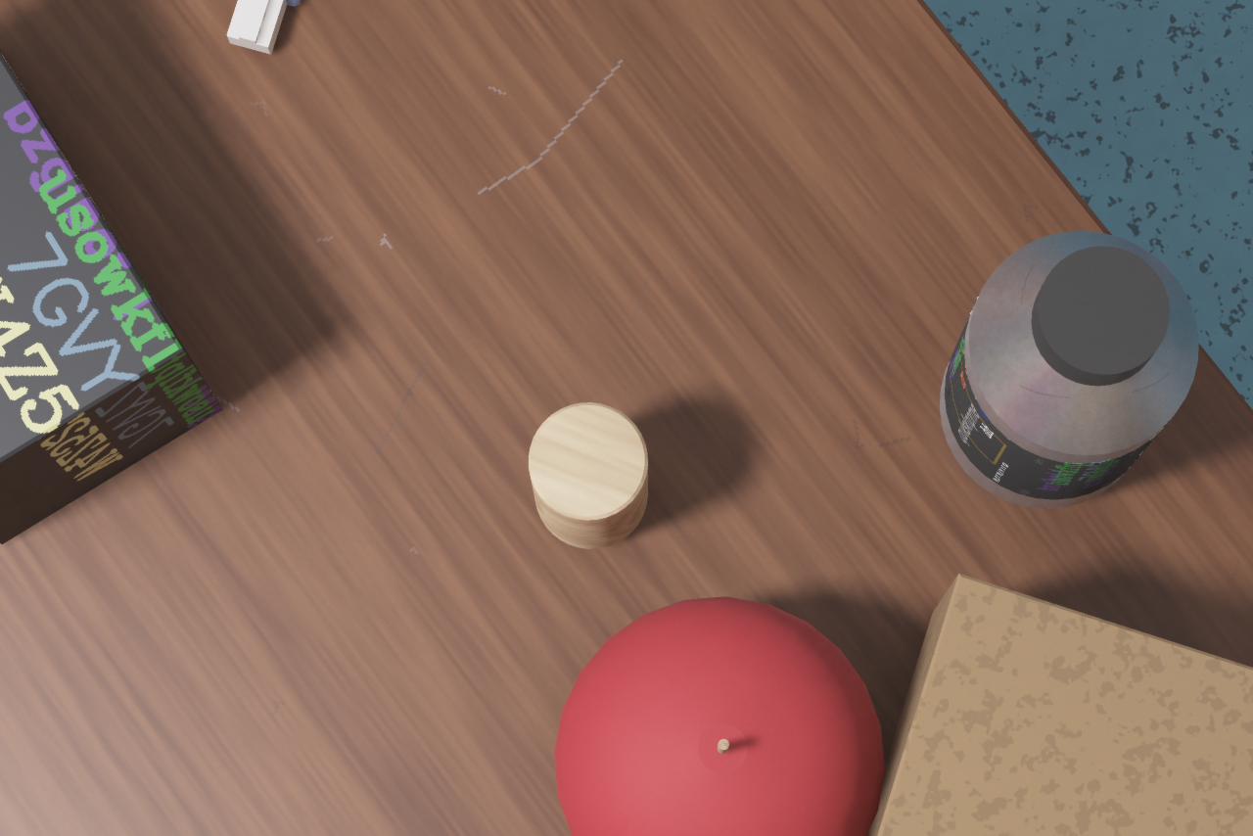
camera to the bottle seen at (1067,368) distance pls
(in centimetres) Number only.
73.5
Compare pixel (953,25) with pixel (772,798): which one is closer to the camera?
pixel (772,798)
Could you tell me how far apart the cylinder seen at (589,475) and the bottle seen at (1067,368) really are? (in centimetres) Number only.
12.6
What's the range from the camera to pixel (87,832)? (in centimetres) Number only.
82.3
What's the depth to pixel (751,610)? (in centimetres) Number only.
77.8
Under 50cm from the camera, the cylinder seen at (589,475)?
No.
